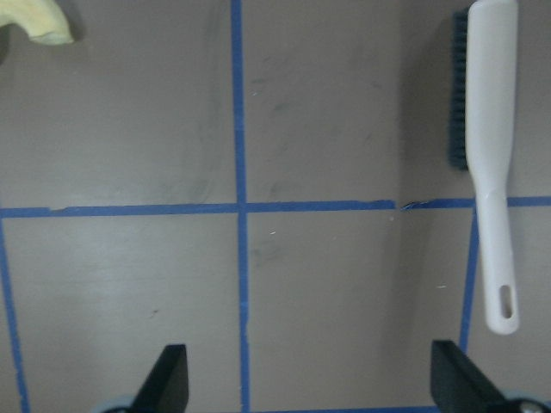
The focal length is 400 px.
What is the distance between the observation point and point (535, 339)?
1.442ft

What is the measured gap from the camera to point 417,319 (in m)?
0.431

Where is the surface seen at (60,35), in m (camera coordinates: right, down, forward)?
(-0.193, -0.148, 0.347)

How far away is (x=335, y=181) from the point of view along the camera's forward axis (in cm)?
39.6

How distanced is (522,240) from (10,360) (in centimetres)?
56.3

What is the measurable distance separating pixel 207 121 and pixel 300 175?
105 mm

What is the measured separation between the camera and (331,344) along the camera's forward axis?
435mm

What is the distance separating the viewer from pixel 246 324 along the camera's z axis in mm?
427

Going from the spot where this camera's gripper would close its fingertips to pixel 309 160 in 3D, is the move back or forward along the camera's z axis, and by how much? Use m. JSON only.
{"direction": "forward", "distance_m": 0.231}

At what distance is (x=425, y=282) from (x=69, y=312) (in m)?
0.379

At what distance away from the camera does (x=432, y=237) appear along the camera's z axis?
1.351ft

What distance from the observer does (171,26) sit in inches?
14.23

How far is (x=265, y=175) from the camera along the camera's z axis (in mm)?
393

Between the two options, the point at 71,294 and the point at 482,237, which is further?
the point at 71,294

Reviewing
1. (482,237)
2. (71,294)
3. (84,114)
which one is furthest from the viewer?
(71,294)

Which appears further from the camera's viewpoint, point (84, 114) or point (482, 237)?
point (84, 114)

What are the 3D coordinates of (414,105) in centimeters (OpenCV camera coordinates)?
(12.9, -9.5, 38.2)

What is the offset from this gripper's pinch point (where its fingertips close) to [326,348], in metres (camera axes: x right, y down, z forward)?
(0.040, 0.098, 0.276)

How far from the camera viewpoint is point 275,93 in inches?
14.81

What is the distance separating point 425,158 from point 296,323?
8.58 inches

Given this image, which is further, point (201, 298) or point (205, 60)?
point (201, 298)

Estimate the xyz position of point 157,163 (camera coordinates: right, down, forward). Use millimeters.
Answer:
(-119, -39, 388)

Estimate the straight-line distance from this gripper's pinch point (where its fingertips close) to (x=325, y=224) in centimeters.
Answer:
25.1

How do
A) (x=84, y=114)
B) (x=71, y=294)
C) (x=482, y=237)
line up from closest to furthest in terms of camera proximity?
(x=482, y=237) < (x=84, y=114) < (x=71, y=294)

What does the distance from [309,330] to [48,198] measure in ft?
0.983

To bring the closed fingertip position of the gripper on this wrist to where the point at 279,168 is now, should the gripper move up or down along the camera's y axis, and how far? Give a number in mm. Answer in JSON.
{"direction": "up", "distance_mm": 95}

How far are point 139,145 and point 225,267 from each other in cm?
14.8
